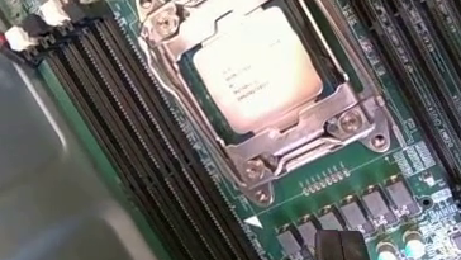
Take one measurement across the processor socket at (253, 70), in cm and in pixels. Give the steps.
Physical size ~ 7.7 cm
Opposite edges: (183, 110), (344, 19)
Size in pixels = sqrt((344 - 183)**2 + (110 - 19)**2) = 185 px
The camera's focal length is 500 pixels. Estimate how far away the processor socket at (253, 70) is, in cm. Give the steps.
Depth = focal length * physical size / size in pixels = 500 * 7.7 / 185 = 20.8 cm
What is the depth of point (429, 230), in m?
0.206
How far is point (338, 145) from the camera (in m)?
0.200
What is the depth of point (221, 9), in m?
0.194
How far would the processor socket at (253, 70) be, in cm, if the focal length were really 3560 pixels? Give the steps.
Depth = focal length * physical size / size in pixels = 3560 * 7.7 / 185 = 148.2 cm
